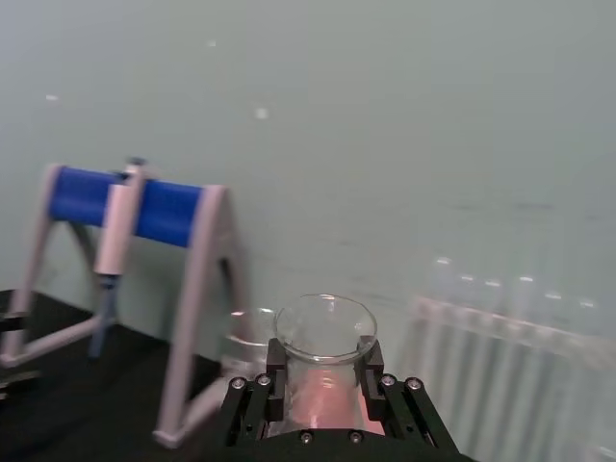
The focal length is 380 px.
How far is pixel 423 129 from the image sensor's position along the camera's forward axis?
390mm

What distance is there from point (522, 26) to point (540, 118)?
8.4 cm

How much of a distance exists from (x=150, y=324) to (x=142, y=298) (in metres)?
0.045

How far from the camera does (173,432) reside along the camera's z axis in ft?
1.327

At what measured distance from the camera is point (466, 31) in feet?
1.176

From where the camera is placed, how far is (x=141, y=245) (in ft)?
1.998

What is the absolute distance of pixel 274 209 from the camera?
487 millimetres

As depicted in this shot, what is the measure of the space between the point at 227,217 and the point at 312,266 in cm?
12.4

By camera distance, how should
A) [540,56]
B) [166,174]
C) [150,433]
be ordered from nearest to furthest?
[540,56], [150,433], [166,174]

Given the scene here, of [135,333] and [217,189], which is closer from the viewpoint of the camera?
[217,189]

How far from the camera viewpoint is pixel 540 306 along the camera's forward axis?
36.5 cm

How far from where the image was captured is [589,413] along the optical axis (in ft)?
1.195

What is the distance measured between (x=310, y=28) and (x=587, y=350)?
43.7 centimetres

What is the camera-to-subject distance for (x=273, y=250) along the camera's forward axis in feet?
1.634

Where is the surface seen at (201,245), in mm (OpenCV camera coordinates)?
(-110, 16, 401)

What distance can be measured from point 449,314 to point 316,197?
0.199 m

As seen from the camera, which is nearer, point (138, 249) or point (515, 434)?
point (515, 434)

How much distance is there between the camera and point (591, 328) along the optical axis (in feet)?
1.148

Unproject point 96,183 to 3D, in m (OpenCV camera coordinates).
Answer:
(-0.267, -0.061, 0.482)

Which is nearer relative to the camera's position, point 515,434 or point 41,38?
point 515,434

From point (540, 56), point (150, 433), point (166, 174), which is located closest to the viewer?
point (540, 56)

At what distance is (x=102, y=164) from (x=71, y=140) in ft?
0.274

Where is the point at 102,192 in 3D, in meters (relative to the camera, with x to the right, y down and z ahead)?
(-0.257, -0.048, 0.476)
